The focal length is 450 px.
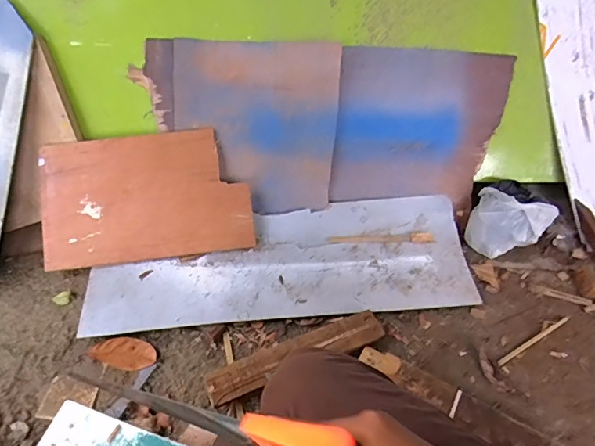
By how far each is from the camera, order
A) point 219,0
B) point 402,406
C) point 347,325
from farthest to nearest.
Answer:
point 219,0
point 347,325
point 402,406

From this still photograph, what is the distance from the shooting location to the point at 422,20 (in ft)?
3.619

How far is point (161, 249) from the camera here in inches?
41.71

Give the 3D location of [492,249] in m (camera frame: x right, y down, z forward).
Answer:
(0.473, 0.066, 1.093)

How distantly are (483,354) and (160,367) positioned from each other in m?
0.674

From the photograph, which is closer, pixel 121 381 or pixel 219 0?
pixel 121 381

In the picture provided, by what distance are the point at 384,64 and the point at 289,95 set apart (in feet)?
0.768

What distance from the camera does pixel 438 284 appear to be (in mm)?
1038

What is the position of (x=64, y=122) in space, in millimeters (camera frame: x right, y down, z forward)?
(-562, -243, 1084)

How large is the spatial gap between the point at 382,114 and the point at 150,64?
0.576 metres

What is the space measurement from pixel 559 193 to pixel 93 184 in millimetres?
1197

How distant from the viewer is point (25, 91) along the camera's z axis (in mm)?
1044

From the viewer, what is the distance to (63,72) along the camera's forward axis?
3.616 feet

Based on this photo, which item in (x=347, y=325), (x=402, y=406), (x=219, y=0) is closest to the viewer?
(x=402, y=406)

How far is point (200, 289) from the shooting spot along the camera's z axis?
1.003 m

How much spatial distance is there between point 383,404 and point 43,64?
42.23 inches

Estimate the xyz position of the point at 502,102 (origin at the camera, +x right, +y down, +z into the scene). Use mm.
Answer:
(517, -304, 1134)

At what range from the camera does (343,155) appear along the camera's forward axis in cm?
110.0

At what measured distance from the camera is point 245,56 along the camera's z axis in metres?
1.042

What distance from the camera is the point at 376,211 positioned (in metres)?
1.117

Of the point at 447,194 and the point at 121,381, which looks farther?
the point at 447,194

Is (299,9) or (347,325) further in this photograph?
(299,9)

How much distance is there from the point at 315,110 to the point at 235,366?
603 millimetres
